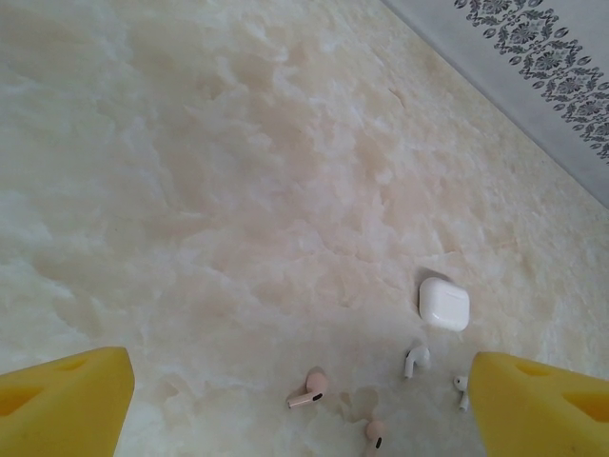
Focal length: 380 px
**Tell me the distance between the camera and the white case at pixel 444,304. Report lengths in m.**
0.341 meters

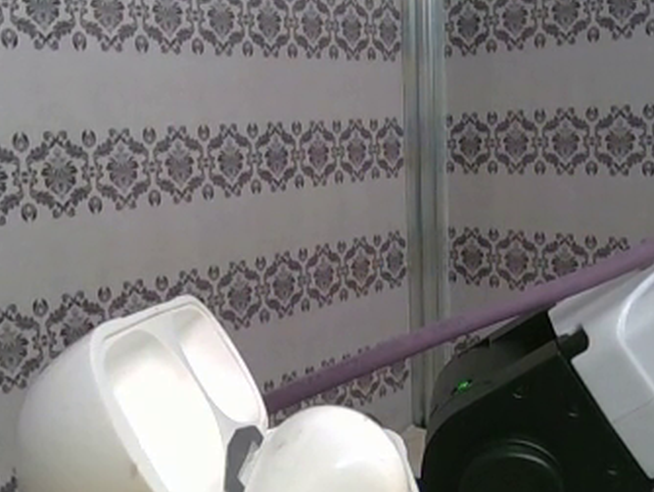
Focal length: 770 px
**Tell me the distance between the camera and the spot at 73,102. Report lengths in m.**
0.640 meters

